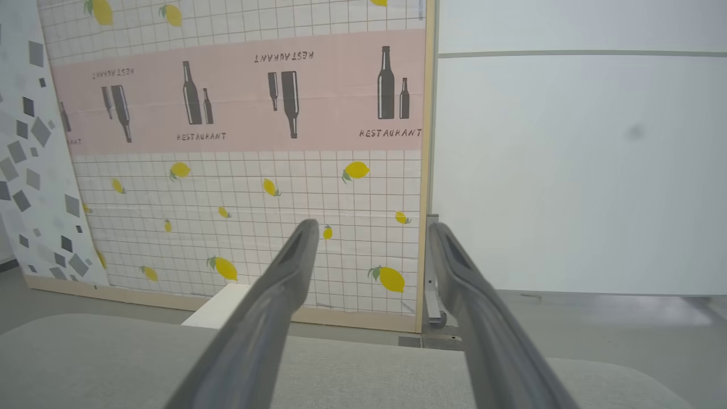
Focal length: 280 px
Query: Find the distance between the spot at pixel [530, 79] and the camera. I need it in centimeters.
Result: 83.2 centimeters
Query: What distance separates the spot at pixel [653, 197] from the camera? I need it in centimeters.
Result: 86.7 centimeters
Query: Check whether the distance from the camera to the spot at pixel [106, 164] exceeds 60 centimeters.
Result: yes
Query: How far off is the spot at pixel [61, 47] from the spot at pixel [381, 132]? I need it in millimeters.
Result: 1093 millimeters
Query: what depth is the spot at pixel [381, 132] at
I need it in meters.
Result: 0.773 meters
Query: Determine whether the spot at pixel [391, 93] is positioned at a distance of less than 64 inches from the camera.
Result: yes
